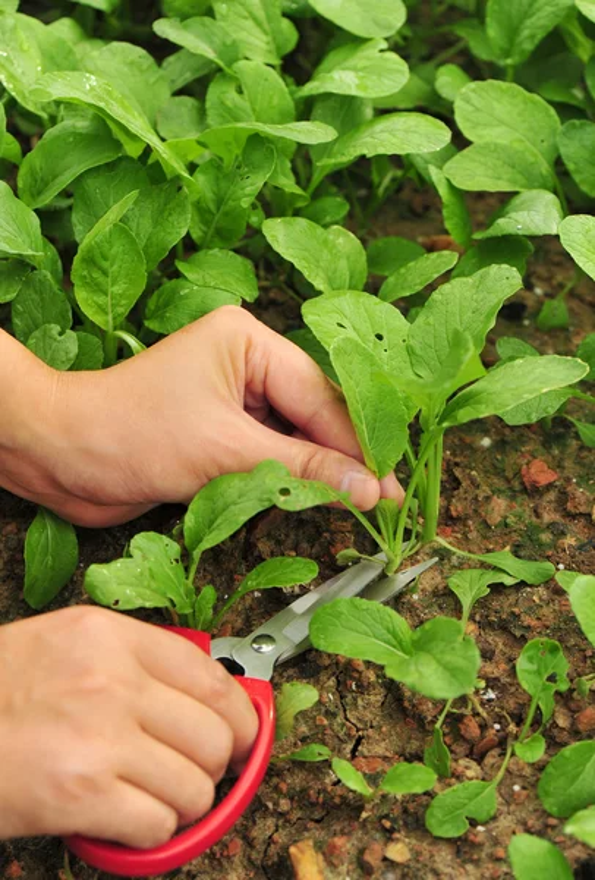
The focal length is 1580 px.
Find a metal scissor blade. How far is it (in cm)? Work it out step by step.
Pixel: (295, 622)
Edges: (236, 662), (383, 558)
Apparent span = √((383 − 236)² + (662 − 558)²) = 180 px
Real span ≈ 7.6 cm
Distance from the camera = focal length × real span / apparent span = 1580 × 7.6 / 180 = 66.7 cm
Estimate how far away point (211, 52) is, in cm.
81.4
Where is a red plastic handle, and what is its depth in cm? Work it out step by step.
Pixel: (213, 820)
Edges: (131, 876), (271, 688)
Apparent span = √((271 − 131)² + (876 − 688)²) = 234 px
Real span ≈ 8.8 cm
Distance from the camera = focal length × real span / apparent span = 1580 × 8.8 / 234 = 59.4 cm
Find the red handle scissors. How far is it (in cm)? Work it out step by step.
Pixel: (263, 700)
Edges: (128, 876), (380, 556)
Apparent span = √((380 − 128)² + (876 − 556)²) = 407 px
Real span ≈ 16.8 cm
Distance from the camera = focal length × real span / apparent span = 1580 × 16.8 / 407 = 65.2 cm
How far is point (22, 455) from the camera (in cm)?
69.4
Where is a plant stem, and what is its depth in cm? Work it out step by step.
Pixel: (409, 499)
Edges: (389, 574), (430, 431)
Apparent span = √((430 − 389)² + (574 − 431)²) = 149 px
Real span ≈ 6.3 cm
Distance from the camera = focal length × real span / apparent span = 1580 × 6.3 / 149 = 66.8 cm
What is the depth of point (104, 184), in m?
0.748
